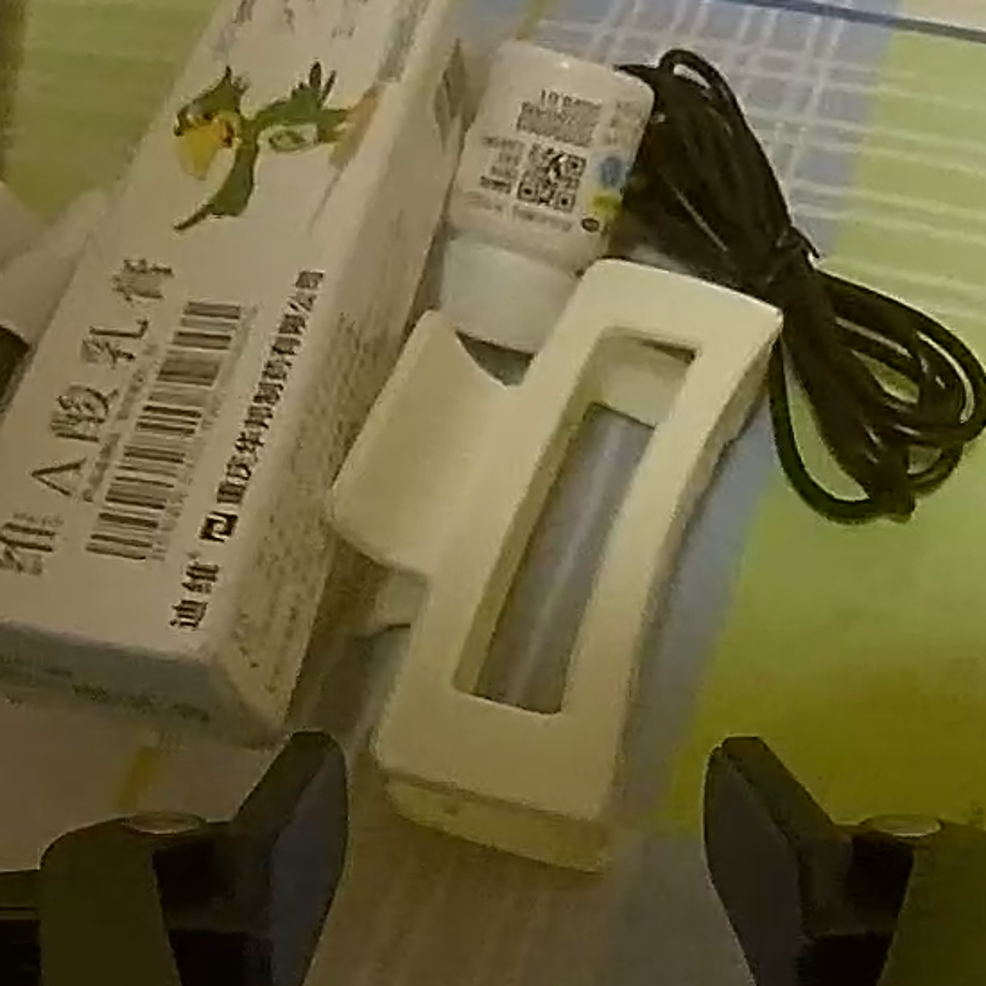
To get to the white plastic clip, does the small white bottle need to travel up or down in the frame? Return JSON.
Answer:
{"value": "down"}
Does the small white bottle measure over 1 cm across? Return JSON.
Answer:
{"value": true}
